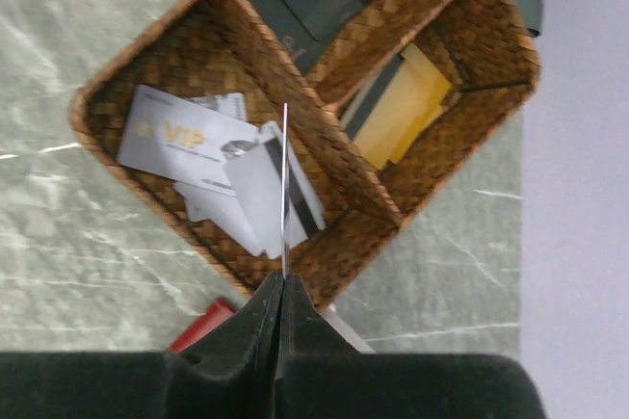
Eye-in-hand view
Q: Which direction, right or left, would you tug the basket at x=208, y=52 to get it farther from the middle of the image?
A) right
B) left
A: B) left
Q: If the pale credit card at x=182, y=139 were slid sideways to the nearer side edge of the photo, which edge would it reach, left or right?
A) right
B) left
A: B) left
